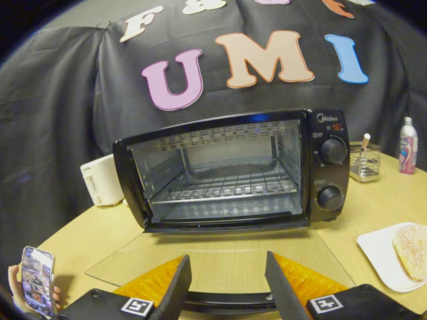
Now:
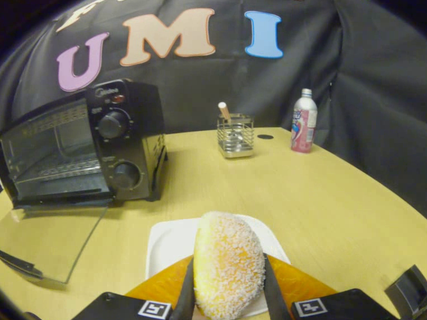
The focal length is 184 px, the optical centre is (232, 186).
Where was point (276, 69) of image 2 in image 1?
[366, 94]
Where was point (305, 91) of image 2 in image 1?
[407, 119]
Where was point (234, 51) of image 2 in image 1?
[329, 77]
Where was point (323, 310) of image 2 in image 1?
on the gripper
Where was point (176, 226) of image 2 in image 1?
[371, 237]
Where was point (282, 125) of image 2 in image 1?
[377, 147]
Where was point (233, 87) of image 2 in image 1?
hidden
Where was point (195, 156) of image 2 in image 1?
hidden
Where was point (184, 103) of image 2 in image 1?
hidden
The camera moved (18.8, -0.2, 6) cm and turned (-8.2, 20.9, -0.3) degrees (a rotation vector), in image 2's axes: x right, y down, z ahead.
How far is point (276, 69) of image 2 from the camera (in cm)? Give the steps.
Same point in image 1: (366, 94)
Lens distortion: too large to triangulate
Estimated depth ≈ 56.1 cm
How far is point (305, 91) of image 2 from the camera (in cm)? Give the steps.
Same point in image 1: (407, 119)
Lens distortion: too large to triangulate
Estimated depth ≈ 36.1 cm
